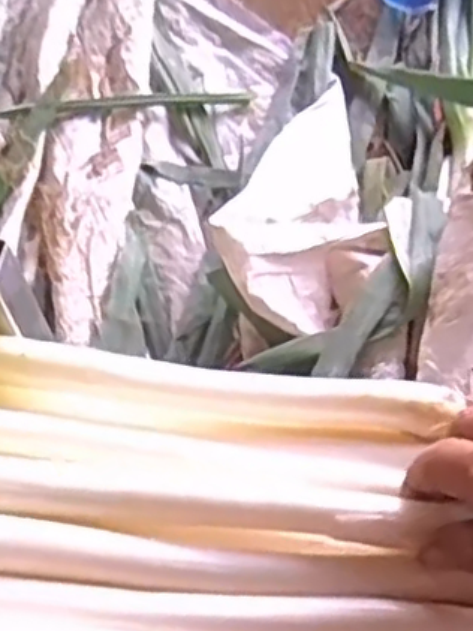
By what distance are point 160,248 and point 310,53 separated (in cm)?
30.6

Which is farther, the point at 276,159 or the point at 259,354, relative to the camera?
the point at 276,159

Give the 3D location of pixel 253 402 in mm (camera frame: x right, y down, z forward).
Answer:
(8, 41, 419)

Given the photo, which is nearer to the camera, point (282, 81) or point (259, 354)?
point (259, 354)

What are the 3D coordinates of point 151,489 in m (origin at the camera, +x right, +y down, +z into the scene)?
(-0.037, 0.076, 0.388)

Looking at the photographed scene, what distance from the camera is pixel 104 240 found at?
899 mm

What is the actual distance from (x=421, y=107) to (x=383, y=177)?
0.371ft

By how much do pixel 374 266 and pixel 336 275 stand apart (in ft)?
0.139

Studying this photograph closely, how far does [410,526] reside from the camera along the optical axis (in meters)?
0.356

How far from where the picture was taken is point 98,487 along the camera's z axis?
0.388 meters

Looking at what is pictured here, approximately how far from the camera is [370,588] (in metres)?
0.354

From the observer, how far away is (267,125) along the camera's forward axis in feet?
3.270

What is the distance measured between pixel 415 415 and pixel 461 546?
0.262ft

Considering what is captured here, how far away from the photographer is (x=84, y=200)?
92.3 cm

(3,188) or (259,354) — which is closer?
(259,354)

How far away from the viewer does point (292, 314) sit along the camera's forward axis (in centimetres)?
79.3

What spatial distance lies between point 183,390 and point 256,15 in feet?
2.509

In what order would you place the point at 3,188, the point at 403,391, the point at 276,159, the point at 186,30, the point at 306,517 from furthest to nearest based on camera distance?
the point at 186,30 → the point at 3,188 → the point at 276,159 → the point at 403,391 → the point at 306,517

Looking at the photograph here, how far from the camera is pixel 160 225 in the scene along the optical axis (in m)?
0.931

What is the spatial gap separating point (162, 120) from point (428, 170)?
1.008 ft

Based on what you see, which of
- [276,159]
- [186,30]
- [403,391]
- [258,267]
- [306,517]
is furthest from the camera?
[186,30]

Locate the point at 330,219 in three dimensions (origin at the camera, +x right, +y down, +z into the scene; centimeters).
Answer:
(9.2, -9.3, 85.8)

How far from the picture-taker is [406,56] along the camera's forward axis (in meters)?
1.029
